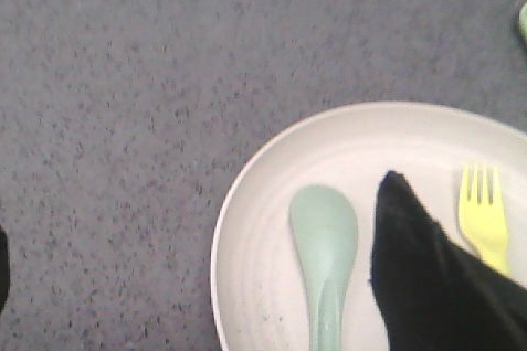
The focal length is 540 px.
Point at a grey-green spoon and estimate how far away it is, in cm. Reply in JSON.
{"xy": [325, 255], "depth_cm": 28.2}
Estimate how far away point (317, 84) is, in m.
0.380
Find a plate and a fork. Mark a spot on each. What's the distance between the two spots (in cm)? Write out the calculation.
Plate: at (269, 245), depth ≈ 29.6 cm
Fork: at (483, 217), depth ≈ 30.2 cm
Gap across the image ≈ 12.0 cm
Depth gap = 30.2 - 29.6 = 0.6 cm
Total distance = sqrt(gap across the image^2 + depth gap^2) = sqrt(12.0^2 + 0.6^2) = 12.0 cm
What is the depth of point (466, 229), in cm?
29.9
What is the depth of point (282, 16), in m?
0.428
